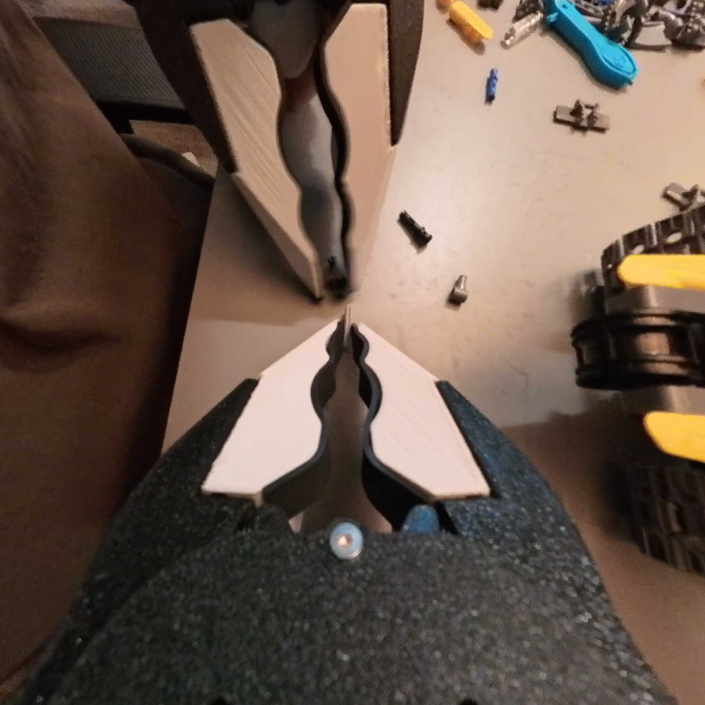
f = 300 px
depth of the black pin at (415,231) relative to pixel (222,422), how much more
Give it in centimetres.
9.2
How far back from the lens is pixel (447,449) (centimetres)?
7.3
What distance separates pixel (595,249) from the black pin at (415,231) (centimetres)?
11.4
